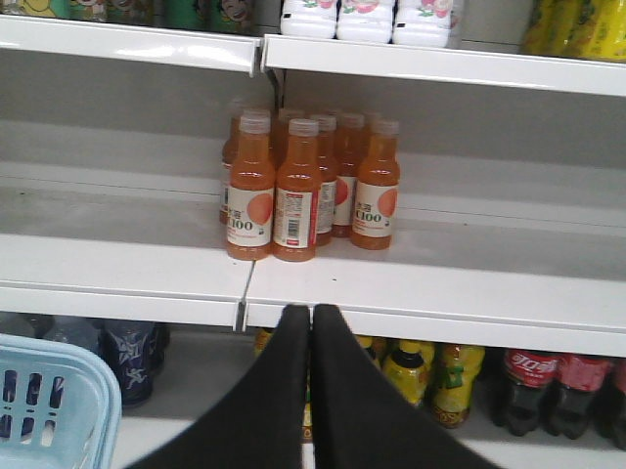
Operator: What's the left/right, up/down, in/out move that gets the jaws onto the basket at (62,401) (m)?
Robot: Left 0.187 metres, down 0.192 metres, forward 0.198 metres.
